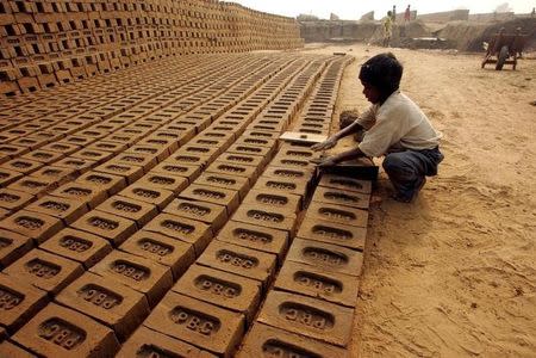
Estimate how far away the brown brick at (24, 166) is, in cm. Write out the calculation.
Opposite edges: (0, 166), (43, 164)
Physical span ≈ 42.3 cm
Span in pixels = sqrt((43 - 0)^2 + (166 - 164)^2) = 43 px
Focal length ≈ 310 px
Depth = focal length * physical span / span in pixels = 310 * 42.3 / 43 = 305.0 cm
